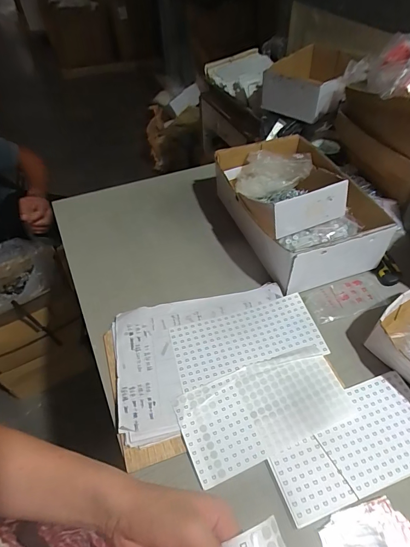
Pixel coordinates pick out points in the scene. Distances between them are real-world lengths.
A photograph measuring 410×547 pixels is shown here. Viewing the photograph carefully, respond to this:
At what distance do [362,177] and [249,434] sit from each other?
2.193ft

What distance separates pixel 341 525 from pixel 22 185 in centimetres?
158.6

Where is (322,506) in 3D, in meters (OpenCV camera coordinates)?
(0.139, 0.277, 0.376)

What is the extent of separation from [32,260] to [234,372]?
1.072 m

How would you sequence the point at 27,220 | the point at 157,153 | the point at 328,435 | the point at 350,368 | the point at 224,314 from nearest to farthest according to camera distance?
the point at 328,435 < the point at 350,368 < the point at 224,314 < the point at 27,220 < the point at 157,153

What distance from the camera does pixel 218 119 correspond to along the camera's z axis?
51.62 inches

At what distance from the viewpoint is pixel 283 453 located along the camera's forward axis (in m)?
0.417

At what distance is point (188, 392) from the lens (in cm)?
47.8

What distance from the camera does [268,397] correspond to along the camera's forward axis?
46.4cm

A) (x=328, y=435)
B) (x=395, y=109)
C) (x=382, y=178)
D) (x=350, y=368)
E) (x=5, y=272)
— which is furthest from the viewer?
(x=5, y=272)

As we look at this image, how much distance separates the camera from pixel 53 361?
1.253 meters

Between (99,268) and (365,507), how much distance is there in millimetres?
728

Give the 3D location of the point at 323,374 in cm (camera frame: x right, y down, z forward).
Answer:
(17.3, 14.9, 47.5)

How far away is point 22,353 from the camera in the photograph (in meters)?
1.175

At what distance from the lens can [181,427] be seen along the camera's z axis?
1.463ft

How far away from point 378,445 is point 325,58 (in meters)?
1.036

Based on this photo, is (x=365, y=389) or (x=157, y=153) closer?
(x=365, y=389)

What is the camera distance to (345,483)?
0.390m

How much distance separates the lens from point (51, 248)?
1.289m

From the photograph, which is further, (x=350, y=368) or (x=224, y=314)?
(x=224, y=314)

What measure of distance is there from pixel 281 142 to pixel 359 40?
465 millimetres

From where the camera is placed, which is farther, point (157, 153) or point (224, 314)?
point (157, 153)

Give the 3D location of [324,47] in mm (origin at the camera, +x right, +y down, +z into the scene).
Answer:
(342, -638, 985)
